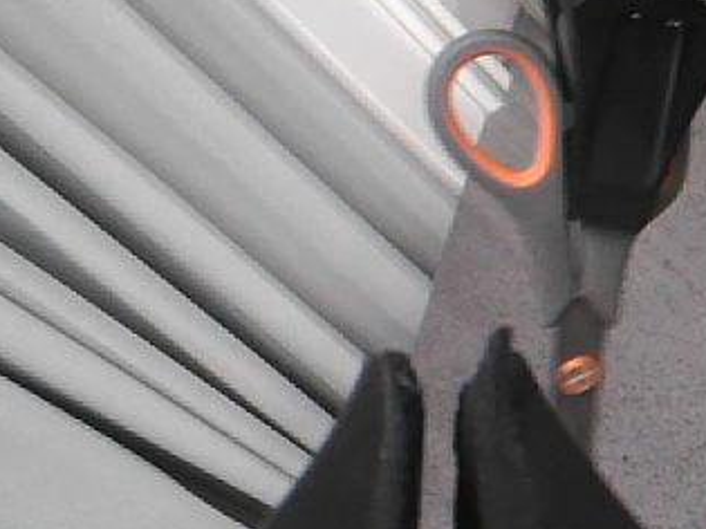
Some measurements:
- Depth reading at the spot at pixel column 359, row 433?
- 9.5 centimeters
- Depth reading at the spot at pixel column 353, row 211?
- 97.7 centimeters
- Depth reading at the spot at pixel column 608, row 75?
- 29.3 centimeters
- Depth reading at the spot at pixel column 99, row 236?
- 77.9 centimeters
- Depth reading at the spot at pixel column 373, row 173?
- 106.9 centimeters
